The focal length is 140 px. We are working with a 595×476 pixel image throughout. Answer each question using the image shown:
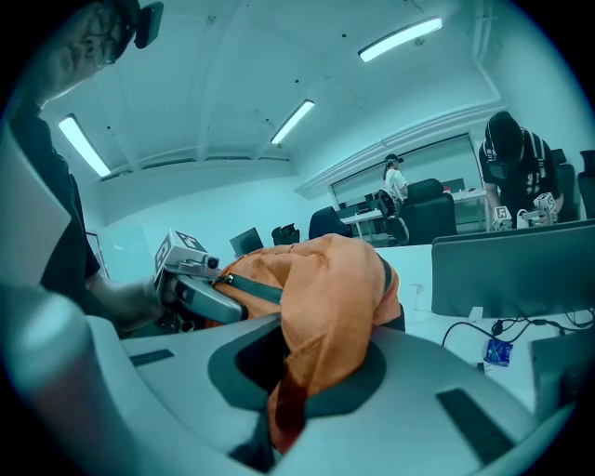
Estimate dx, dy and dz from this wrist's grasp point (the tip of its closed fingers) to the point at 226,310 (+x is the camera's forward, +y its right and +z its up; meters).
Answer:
(0.013, -0.063, -0.014)

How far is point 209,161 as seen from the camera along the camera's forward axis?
107.12 inches

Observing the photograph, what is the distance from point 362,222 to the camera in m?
3.590

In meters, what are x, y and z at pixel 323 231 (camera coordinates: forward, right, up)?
(1.384, 0.248, 0.094)

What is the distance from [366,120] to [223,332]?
3.558 m

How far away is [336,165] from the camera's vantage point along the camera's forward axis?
9.187ft

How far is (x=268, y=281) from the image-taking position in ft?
0.405

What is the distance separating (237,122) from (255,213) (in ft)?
6.408

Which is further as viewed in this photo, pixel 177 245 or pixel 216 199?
pixel 216 199

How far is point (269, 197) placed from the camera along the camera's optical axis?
335.8 cm

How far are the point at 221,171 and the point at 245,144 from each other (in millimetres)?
891

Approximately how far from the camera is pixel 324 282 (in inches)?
3.43

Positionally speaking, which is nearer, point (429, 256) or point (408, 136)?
point (429, 256)

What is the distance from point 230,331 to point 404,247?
1.079 meters

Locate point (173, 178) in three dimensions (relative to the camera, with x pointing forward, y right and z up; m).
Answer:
(2.245, -2.667, 1.326)

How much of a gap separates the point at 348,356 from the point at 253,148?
410.1 cm

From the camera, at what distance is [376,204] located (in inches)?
116.32

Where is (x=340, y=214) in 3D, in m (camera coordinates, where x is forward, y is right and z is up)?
(3.568, 1.091, 0.711)

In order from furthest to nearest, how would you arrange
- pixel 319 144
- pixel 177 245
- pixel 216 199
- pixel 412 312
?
pixel 319 144 → pixel 216 199 → pixel 412 312 → pixel 177 245

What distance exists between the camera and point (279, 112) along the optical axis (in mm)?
2208

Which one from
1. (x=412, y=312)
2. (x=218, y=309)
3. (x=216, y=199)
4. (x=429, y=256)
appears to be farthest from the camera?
(x=216, y=199)

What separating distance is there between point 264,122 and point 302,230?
268.3 centimetres

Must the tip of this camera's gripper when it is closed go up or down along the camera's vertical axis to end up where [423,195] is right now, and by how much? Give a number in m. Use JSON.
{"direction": "up", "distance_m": 0.451}

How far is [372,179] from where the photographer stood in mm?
2959

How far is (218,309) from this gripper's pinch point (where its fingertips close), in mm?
76

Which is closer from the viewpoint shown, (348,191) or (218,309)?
(218,309)

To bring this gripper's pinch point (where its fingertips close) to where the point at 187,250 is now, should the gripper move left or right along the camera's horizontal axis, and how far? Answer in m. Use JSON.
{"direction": "left", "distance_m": 0.154}
